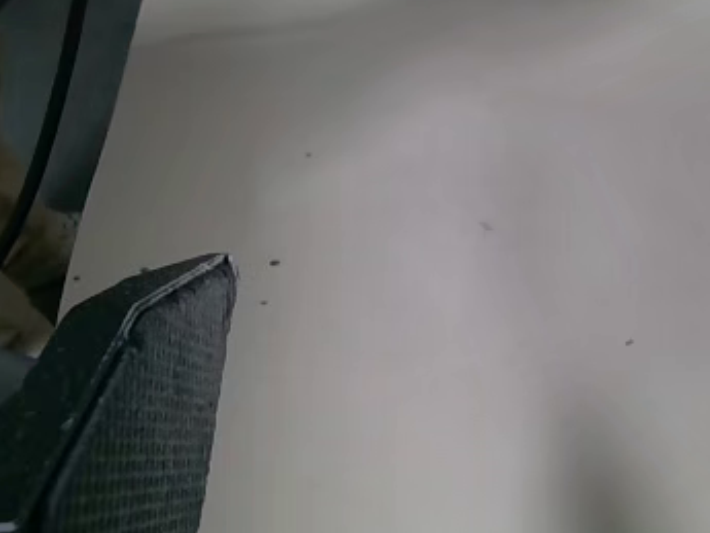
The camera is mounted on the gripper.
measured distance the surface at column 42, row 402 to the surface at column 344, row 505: 5.1 inches
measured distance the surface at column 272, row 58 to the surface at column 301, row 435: 5.9 inches
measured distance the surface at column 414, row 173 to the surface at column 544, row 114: 1.9 inches
